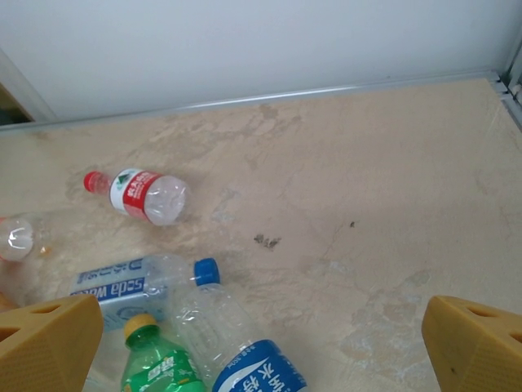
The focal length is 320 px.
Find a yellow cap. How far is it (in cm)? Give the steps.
Pixel: (142, 320)
Edges: (124, 331), (151, 317)
Size in pixels = sqrt((151 - 124)**2 + (331 - 317)**2) = 30 px
Physical size ~ 2.7 cm
Distance from the camera = focal length * physical size / size in pixels = 320 * 2.7 / 30 = 28.8 cm
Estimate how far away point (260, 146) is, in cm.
47.9
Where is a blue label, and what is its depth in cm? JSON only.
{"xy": [259, 367], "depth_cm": 23.5}
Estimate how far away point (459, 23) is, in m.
0.507
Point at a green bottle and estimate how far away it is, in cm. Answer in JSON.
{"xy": [160, 367], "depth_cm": 25.8}
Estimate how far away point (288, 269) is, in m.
0.346
